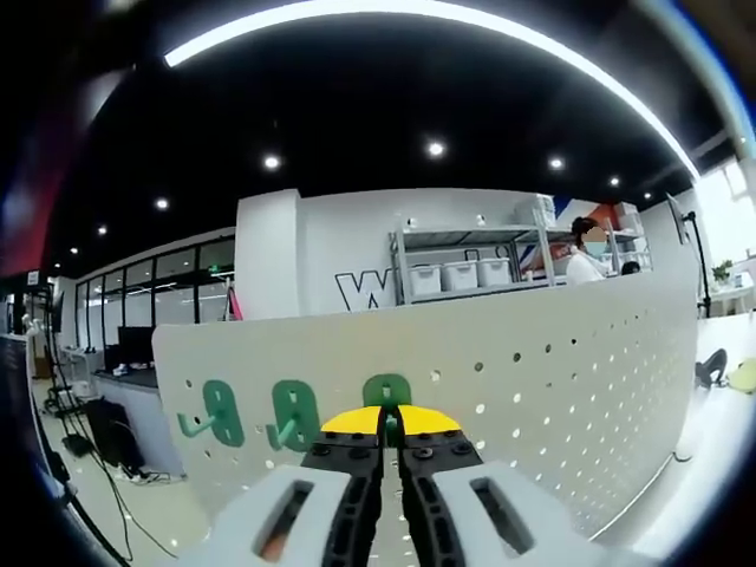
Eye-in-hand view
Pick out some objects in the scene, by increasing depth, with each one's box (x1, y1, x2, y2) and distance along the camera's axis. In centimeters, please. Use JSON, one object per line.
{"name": "white storage bin", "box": [409, 265, 441, 295], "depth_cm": 207.4}
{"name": "white storage bin", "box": [477, 259, 511, 287], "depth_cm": 208.7}
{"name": "white storage bin", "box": [441, 260, 478, 291], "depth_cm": 208.9}
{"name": "white storage bin", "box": [515, 194, 556, 228], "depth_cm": 228.6}
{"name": "grey metal shelf", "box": [403, 226, 537, 253], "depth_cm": 232.9}
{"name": "grey metal shelf", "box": [545, 228, 575, 245], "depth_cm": 235.1}

